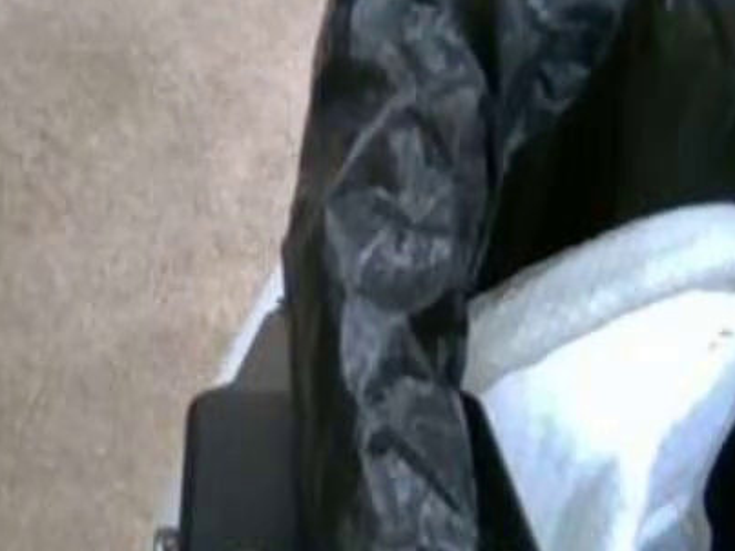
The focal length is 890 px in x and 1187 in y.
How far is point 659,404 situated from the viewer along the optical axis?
0.512 ft

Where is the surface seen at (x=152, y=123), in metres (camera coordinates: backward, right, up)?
(-0.588, -0.145, 0.076)

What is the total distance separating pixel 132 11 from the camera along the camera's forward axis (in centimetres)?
61.9

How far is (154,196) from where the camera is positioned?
565 millimetres

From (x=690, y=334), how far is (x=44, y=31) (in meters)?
0.519

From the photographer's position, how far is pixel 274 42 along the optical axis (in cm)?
66.1

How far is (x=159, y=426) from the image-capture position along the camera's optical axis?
0.504m

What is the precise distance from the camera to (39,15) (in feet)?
1.923

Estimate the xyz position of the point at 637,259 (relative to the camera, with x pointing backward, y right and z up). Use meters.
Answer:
(-0.154, 0.043, 0.002)

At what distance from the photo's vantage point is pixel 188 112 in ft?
1.979

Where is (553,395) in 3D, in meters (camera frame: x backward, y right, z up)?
(-0.154, 0.030, -0.015)

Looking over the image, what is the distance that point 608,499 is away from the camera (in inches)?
5.97

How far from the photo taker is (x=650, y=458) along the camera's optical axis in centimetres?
15.6
